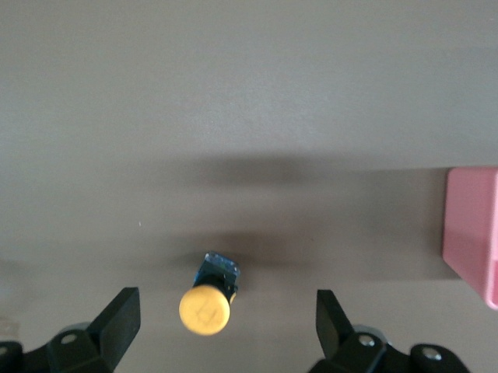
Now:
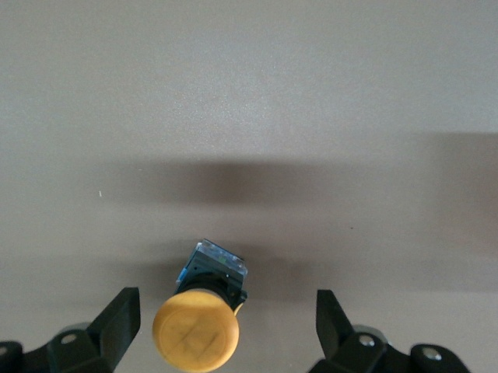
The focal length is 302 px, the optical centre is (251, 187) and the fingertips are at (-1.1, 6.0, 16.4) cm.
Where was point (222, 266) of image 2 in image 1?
[222, 270]
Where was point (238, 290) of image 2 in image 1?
[232, 284]
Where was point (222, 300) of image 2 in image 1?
[220, 291]
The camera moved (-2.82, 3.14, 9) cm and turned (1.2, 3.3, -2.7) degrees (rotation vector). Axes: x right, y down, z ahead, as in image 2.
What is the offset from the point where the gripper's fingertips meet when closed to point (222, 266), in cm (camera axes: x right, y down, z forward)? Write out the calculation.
Same point in image 1: (222, 270)
Lens distortion: small
Corrected for the turn = (222, 270) rotated by (-1.2, -3.3, 2.7) degrees = (200, 276)
Disparity in x = 200 - 222 = -22 px
Pixels from centre = 200 - 251 = -51 px
Depth = (focal length · move right - pixels from centre · move ahead) / disparity = (302 · (-2.82) - (-51) · 9) / (-22) = (-851.64 - (-459)) / (-22) = -392.64 / (-22) = 17.8 cm
Right of the camera = (x - centre x) · depth / focal length = (222 - 251) · 17.8 / 302 = -1.7 cm
Down from the camera = (y - centre y) · depth / focal length = (266 - 187) · 17.8 / 302 = 4.7 cm
From the fingertips = (right, down, depth) - fingertips = (-1.7, 4.7, 17.8) - (-1.1, 6.0, 16.4) = (-0.6, -1.3, 1.4) cm
Between the fingers? no
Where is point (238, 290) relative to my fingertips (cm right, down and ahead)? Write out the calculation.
Same point in image 1: (232, 284)
Lens distortion: small
Corrected for the turn = (232, 284) rotated by (-1.2, -3.3, 2.7) degrees = (209, 290)
Disparity in x = 209 - 238 = -29 px
Pixels from centre = 209 - 251 = -42 px
Depth = (focal length · move right - pixels from centre · move ahead) / disparity = (302 · (-2.82) - (-42) · 9) / (-29) = (-851.64 - (-378)) / (-29) = -473.64 / (-29) = 16.3 cm
Right of the camera = (x - centre x) · depth / focal length = (238 - 251) · 16.3 / 302 = -0.7 cm
Down from the camera = (y - centre y) · depth / focal length = (290 - 187) · 16.3 / 302 = 5.6 cm
From the fingertips = (right, down, depth) - fingertips = (-0.7, 5.6, 16.3) - (-1.1, 6.0, 16.4) = (0.4, -0.4, -0.1) cm
Between the fingers? yes
